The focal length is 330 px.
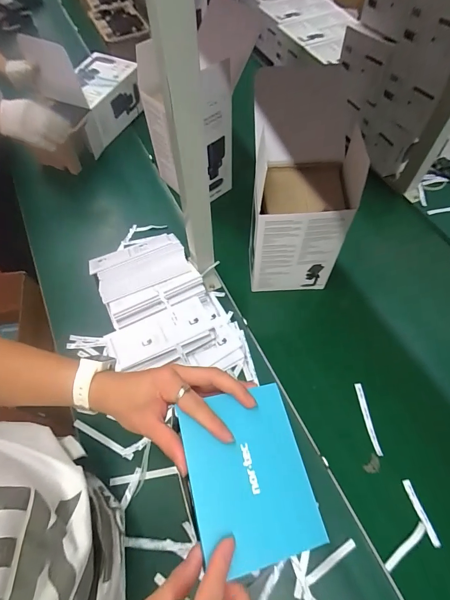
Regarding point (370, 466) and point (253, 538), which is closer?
point (253, 538)

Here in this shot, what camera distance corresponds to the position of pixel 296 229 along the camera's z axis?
1.725ft

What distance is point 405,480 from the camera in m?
0.52

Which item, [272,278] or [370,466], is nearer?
[370,466]

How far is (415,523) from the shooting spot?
0.50 metres

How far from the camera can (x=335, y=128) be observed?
934mm

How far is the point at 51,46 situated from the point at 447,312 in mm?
1068

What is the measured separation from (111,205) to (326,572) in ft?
2.92

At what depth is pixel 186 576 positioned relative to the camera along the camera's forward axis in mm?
277

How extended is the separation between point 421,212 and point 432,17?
35.6 centimetres

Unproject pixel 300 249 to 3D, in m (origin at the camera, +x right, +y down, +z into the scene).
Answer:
(0.130, -0.087, 0.571)

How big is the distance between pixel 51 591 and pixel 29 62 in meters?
1.06

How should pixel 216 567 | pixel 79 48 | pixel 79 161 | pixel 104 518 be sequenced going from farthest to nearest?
pixel 79 48 → pixel 79 161 → pixel 104 518 → pixel 216 567

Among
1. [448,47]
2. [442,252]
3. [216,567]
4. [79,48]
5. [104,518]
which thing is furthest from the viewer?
[79,48]

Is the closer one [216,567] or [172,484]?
[216,567]

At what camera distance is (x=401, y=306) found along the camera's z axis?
28.83 inches

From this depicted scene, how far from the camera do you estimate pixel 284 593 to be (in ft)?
1.49

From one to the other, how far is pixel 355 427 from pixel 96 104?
94.5 centimetres

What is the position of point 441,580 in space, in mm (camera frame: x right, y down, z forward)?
(305, 396, 470)

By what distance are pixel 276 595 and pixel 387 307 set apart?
567 mm

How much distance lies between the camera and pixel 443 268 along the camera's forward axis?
70.2 cm

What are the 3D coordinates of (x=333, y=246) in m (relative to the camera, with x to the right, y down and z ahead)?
(0.188, -0.092, 0.574)

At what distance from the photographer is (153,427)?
330mm
